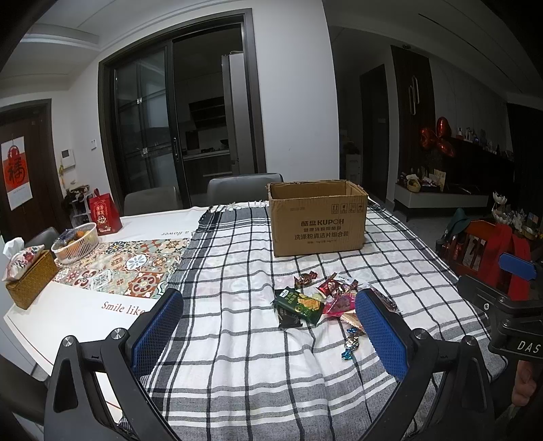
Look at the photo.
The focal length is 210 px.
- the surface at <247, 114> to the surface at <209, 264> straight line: 55.3 inches
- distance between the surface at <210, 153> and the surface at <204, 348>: 139.5 inches
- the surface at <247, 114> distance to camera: 58.4 inches
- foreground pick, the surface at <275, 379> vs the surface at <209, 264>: the surface at <275, 379>
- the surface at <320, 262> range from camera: 19.0 inches
